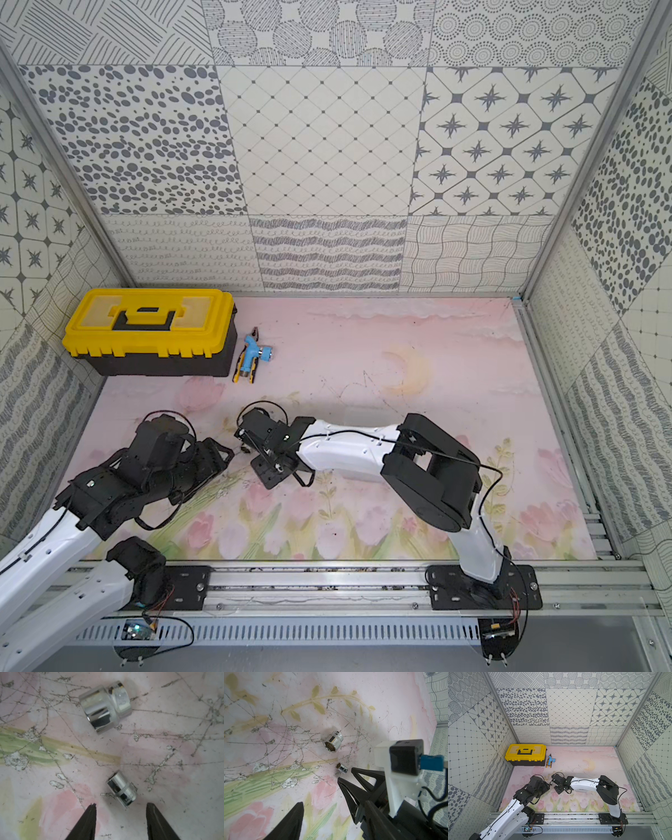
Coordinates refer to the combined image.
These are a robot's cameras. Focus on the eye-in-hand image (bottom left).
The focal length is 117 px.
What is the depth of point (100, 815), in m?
0.12
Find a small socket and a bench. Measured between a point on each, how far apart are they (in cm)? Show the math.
Small socket: at (122, 787), depth ≈ 9.7 cm
Bench: at (206, 696), depth ≈ 10.1 cm
Gap across the image ≈ 10.4 cm
Depth gap = 10.1 - 9.7 = 0.4 cm
Total distance = sqrt(gap across the image^2 + depth gap^2) = sqrt(10.4^2 + 0.4^2) = 10.4 cm
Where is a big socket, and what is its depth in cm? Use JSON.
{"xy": [105, 705], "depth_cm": 8.1}
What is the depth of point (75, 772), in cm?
11.6
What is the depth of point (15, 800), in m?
0.12
